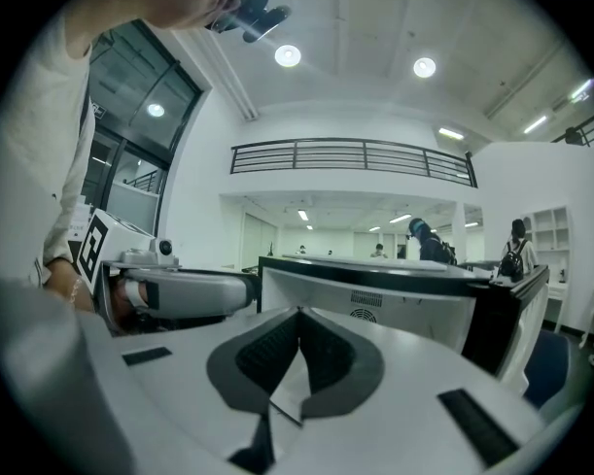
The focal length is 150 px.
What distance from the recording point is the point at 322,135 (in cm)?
295.2

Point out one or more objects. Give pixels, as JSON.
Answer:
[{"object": "black door", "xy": [505, 316]}]

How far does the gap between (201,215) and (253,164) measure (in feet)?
5.219

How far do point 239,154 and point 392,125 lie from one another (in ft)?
12.795

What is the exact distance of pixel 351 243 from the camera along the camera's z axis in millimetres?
6182

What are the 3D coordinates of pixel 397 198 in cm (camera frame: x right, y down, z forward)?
(207.3, -80.8, 261.5)

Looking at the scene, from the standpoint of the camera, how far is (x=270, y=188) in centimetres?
281.9

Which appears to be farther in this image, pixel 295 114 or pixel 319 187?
pixel 295 114

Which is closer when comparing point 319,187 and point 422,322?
point 422,322

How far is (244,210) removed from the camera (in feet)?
13.630

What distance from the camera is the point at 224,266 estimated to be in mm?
3384

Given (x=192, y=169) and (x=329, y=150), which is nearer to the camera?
(x=192, y=169)

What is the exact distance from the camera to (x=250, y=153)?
317.2cm

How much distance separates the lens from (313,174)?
106.21 inches

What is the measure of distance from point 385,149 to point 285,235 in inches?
203.74

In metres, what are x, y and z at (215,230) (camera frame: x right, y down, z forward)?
(-1.811, -0.148, 3.026)

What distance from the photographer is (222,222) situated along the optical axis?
3.244 meters

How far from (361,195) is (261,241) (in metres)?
4.207
